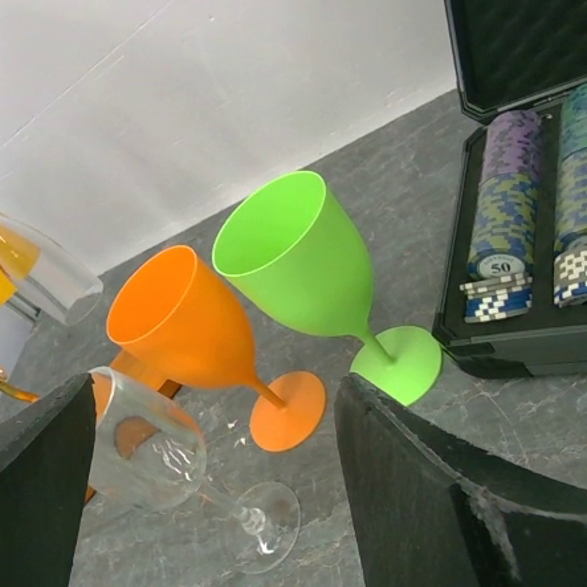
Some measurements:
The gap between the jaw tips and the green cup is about 17.5 centimeters.
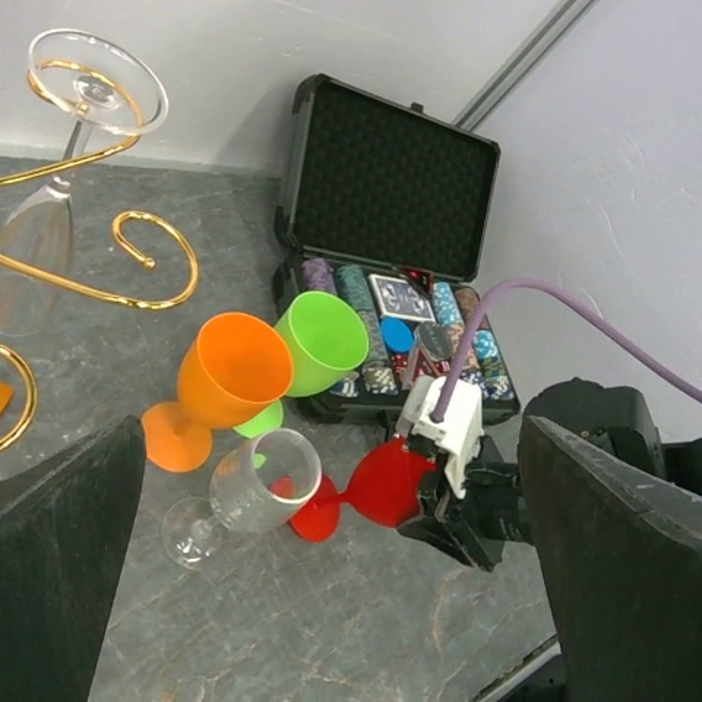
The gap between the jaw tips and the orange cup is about 42.2 centimeters.
